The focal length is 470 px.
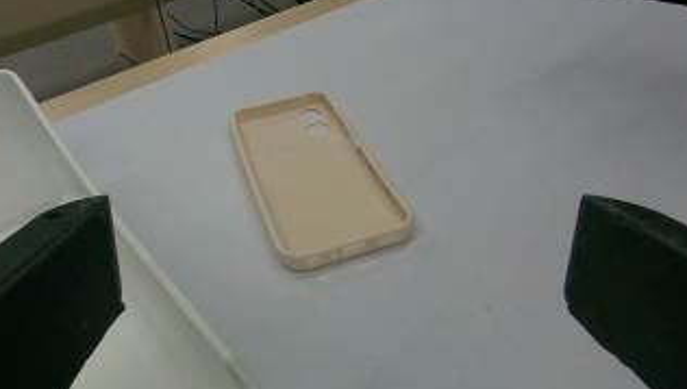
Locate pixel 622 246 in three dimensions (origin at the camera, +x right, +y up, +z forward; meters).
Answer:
(0.045, -0.008, 0.080)

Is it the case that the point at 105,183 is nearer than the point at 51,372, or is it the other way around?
the point at 51,372

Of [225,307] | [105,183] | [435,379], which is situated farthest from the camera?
[105,183]

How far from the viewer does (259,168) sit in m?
0.34

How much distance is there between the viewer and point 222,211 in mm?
299

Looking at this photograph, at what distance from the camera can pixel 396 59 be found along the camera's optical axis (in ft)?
1.57

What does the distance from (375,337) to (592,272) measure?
0.514 feet

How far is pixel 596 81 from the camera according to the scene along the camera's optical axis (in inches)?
16.75

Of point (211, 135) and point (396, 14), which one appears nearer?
point (211, 135)

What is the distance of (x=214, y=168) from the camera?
0.34 metres

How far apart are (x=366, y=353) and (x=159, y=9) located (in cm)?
165.4

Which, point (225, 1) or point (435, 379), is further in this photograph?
point (225, 1)

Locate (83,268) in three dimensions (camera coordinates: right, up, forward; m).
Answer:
(-0.042, -0.012, 0.073)

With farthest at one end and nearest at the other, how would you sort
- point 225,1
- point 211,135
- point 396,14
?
point 225,1, point 396,14, point 211,135

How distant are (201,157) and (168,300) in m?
0.22

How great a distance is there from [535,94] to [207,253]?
30.6cm

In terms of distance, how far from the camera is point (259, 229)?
28.8cm

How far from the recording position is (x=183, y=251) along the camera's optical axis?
0.27 meters

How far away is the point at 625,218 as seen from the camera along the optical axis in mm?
80

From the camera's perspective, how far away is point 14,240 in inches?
2.67

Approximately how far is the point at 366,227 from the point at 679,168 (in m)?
0.21

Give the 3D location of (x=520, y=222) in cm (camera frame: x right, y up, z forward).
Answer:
(10.4, -1.6, 29.1)

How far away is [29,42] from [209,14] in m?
0.81
